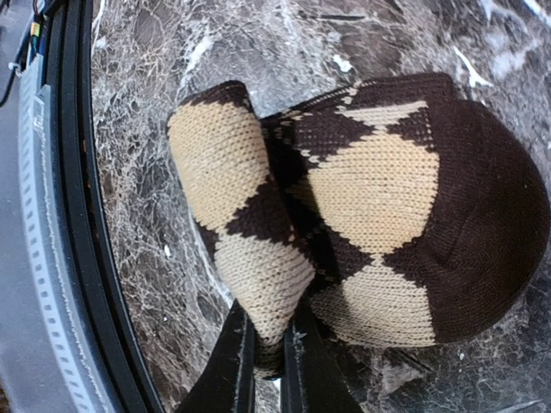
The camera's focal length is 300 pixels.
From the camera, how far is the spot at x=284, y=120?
approximately 8.4 cm
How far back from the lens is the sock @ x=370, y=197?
approximately 7.4 cm
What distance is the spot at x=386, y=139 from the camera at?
approximately 7.1 cm
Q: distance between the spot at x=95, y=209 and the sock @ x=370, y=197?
approximately 14.7 cm
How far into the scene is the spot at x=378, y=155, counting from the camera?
approximately 7.2 cm
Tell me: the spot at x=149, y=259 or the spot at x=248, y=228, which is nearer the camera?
the spot at x=248, y=228
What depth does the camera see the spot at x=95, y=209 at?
approximately 15.0 cm
